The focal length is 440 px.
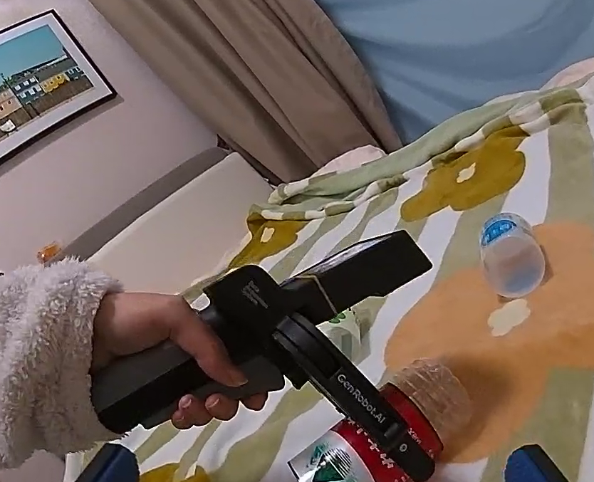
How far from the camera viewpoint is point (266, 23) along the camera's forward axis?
115.3 cm

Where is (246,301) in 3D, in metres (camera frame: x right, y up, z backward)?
(-0.026, -0.031, -0.224)

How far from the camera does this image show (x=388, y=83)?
125.6cm

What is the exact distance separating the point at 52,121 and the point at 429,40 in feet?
3.800

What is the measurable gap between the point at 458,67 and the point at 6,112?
1345mm

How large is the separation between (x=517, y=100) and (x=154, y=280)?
99.0cm

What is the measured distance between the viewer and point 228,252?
4.176ft

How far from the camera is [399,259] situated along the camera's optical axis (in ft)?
0.844

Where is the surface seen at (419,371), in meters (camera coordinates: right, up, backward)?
(0.083, -0.086, -0.277)

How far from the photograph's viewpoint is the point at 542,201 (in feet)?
1.548

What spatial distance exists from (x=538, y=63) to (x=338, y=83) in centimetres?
57.8

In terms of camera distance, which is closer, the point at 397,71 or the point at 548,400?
the point at 548,400

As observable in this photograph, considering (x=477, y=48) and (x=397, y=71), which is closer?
(x=477, y=48)

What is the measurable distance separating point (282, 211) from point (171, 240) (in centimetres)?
34.9

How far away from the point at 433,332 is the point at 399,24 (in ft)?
3.474

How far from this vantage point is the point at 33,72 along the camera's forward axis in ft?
3.925

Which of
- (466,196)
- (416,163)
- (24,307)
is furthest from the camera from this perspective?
(416,163)

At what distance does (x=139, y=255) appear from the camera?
116.1 centimetres

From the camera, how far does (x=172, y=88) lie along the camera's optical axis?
146.3 cm

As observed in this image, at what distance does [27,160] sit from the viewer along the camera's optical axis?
114.3 cm

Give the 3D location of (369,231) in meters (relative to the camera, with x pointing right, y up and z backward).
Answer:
(0.129, 0.018, -0.777)

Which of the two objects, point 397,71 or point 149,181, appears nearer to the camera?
point 397,71

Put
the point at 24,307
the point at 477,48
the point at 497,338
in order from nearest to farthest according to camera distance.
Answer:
the point at 24,307
the point at 497,338
the point at 477,48
